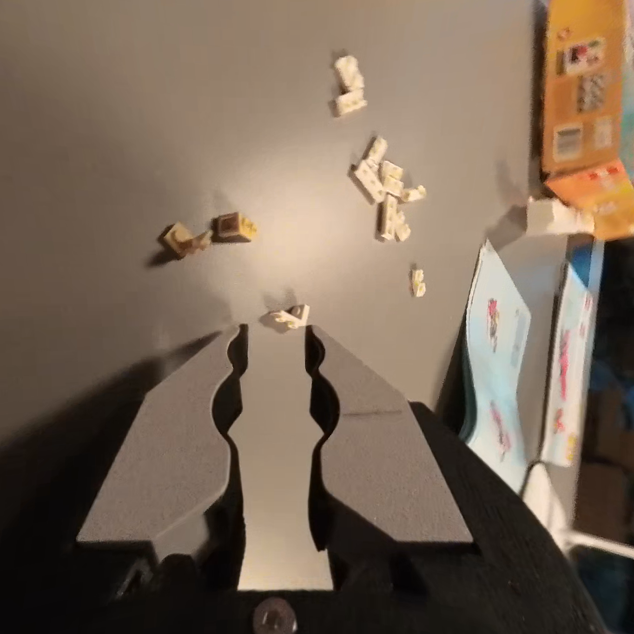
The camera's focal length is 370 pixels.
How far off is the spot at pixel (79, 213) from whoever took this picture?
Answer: 0.119 m
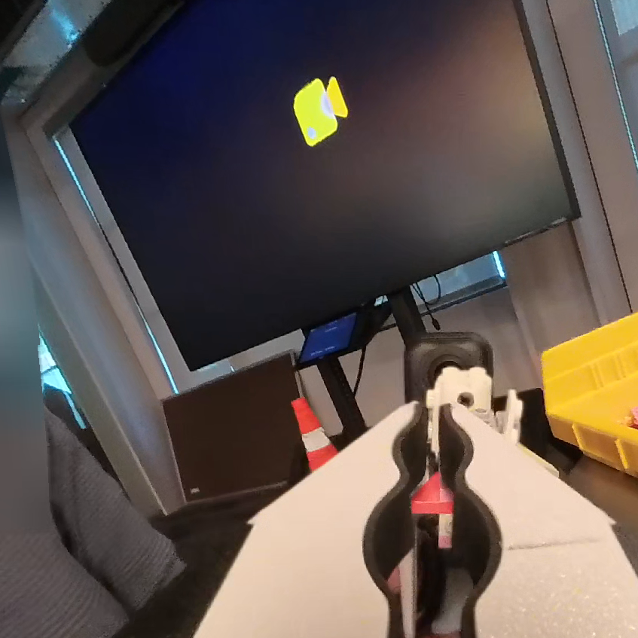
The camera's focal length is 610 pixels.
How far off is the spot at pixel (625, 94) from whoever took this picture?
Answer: 2.744 m
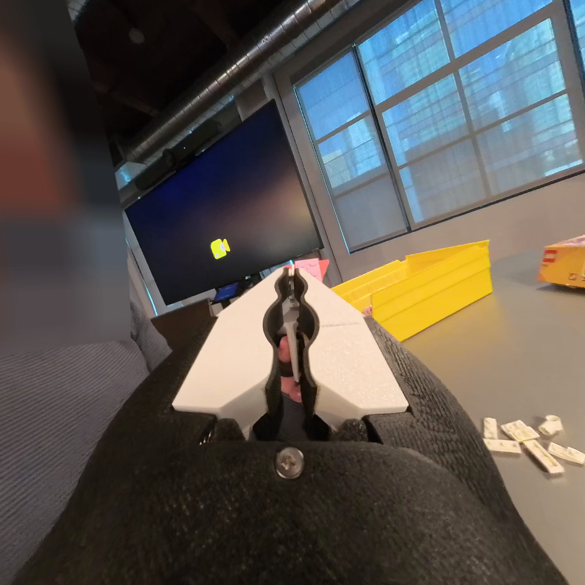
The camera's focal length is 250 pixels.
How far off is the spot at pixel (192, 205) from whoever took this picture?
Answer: 1.932 m
